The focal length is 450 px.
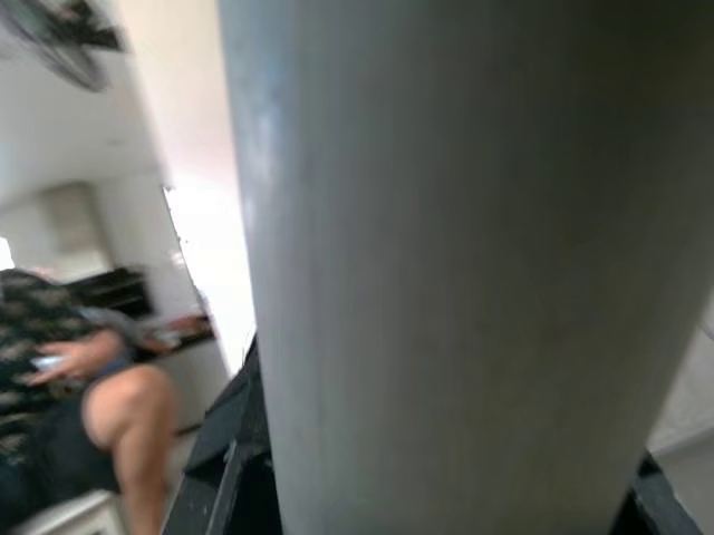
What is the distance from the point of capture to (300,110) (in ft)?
0.140

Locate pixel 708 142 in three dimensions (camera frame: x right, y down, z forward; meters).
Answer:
(0.031, -0.011, 0.040)

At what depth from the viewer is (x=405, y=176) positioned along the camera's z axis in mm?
41

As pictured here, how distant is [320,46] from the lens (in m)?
0.040

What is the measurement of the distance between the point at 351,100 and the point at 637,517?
6.5 cm

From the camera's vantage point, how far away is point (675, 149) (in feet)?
0.130

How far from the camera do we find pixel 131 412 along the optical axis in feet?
2.874

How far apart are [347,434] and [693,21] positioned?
53mm

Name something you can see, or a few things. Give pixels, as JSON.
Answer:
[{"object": "seated person", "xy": [67, 390]}]

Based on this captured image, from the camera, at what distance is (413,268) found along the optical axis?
44 millimetres

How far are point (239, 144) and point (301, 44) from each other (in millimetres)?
15

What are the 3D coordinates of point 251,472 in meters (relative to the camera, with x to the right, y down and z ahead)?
(-0.015, 0.029, 0.062)

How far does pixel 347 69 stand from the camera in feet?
0.129

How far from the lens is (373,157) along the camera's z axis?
0.041m

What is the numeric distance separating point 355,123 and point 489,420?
0.113 ft

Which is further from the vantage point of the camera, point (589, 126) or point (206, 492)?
point (206, 492)
